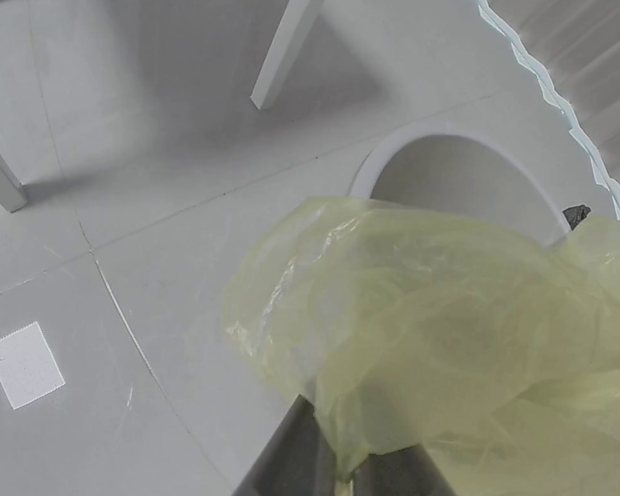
What's the depth to the spot at 146,446? Answer in millimeters. Just the number.
281
Any idea how far the spot at 599,53 is from the spot at 316,25? Answer in millimeters. Just the number.
1100
What's the camera depth reading for the spot at 316,25? Answer in millimeters. Just the number.
551
Distance of the spot at 599,53 from the lens? Answer in millimeters. Just the number.
795
What distance is the spot at 228,488 from the camera at? Answer in millimeters. Just the number.
297
What's the depth of the spot at 53,89 in this frame? Answer in millimeters. Just the number.
328
depth of the spot at 233,260
Answer in millimeters. Just the number.
370
What's the distance from my viewpoint to the spot at 209,184? Answer in millimeters. Just the number.
382
